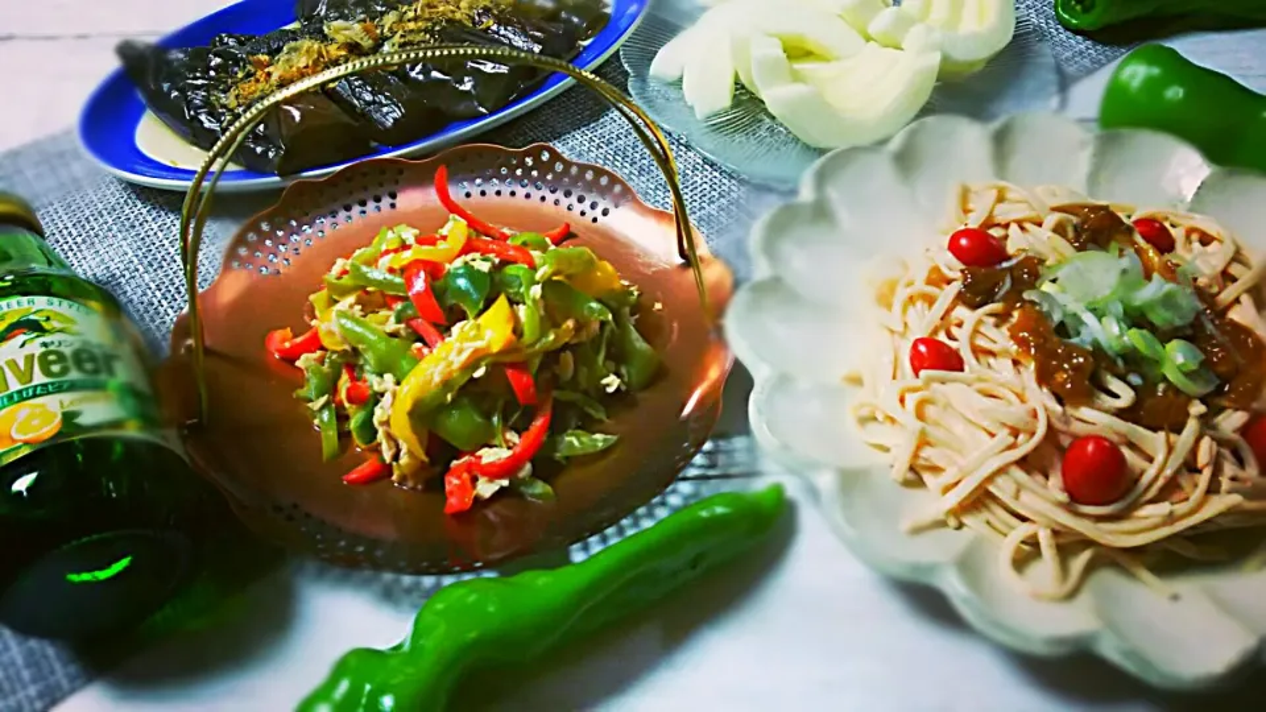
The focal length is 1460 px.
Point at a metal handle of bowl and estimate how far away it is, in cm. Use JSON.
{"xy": [387, 61], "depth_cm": 45.4}
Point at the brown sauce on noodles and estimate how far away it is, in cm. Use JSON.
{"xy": [1082, 363], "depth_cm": 48.5}
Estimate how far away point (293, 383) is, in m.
0.52
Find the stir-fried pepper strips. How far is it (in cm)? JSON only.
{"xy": [467, 355], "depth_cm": 49.0}
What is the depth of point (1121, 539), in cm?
45.6
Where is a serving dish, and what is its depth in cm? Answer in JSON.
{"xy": [414, 520], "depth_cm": 47.9}
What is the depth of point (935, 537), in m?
0.46
